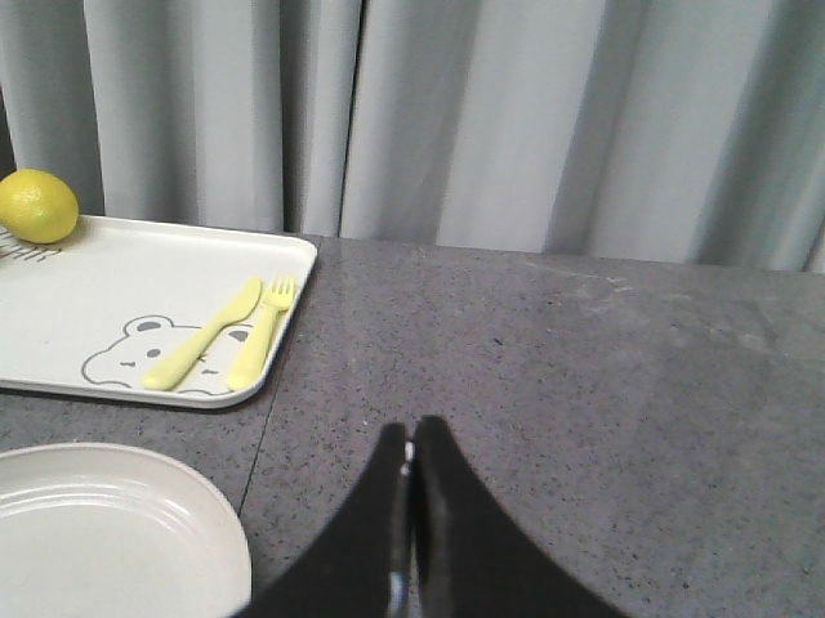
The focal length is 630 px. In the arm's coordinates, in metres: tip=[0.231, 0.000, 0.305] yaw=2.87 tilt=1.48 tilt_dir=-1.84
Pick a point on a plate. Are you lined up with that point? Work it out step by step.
Plate: pixel (116, 531)
Spot straight below the gripper: below the picture
Error right in the picture ≈ -0.149 m
Error up in the picture ≈ 0.150 m
Picture right, in the arm's axes = (cos(yaw), sin(yaw)) = (cos(2.87), sin(2.87)) = (-0.963, 0.268)
Picture up, in the arm's axes = (-sin(yaw), cos(yaw)) = (-0.268, -0.963)
Move = error right × picture right + error up × picture up = -0.149 × (-0.963, 0.268) + 0.150 × (-0.268, -0.963) = (0.103, -0.184) m
Target = tip + move = (0.231, 0.000) + (0.103, -0.184) = (0.334, -0.184) m
Distance to move = √(0.103² + (-0.184)²) = 0.211 m
Lined up (within 0.02 m)? 0.211 ≥ 0.02, so no
